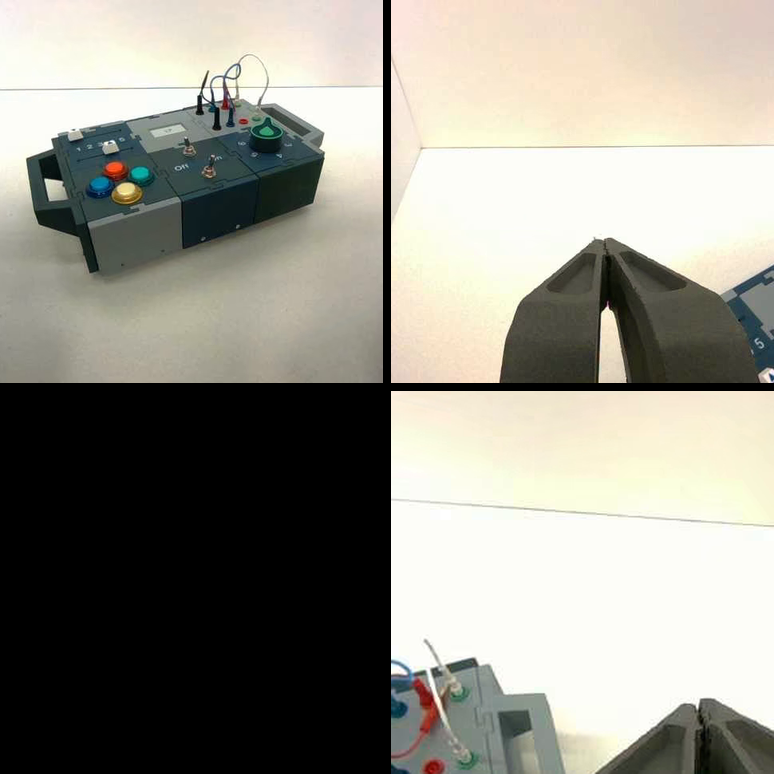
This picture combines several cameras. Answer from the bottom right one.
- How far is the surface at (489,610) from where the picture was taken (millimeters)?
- 603 mm.
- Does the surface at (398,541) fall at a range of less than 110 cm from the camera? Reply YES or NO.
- YES.
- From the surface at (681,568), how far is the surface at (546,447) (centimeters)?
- 19.8 cm.
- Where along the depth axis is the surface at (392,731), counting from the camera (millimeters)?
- 417 mm.
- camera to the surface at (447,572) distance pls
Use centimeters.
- 65.0 cm.
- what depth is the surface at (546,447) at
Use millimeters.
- 632 mm.
